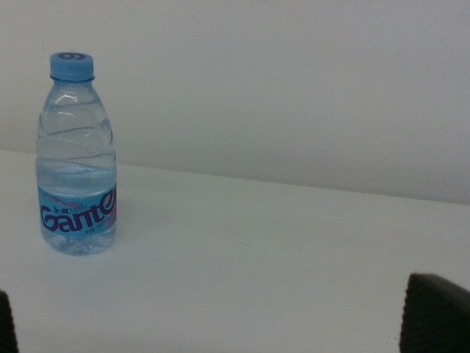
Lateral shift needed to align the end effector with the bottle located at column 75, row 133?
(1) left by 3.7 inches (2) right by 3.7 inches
(1) left by 3.7 inches

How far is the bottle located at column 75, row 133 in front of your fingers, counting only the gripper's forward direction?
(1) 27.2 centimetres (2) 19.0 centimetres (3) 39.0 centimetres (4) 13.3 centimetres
(1) 27.2 centimetres

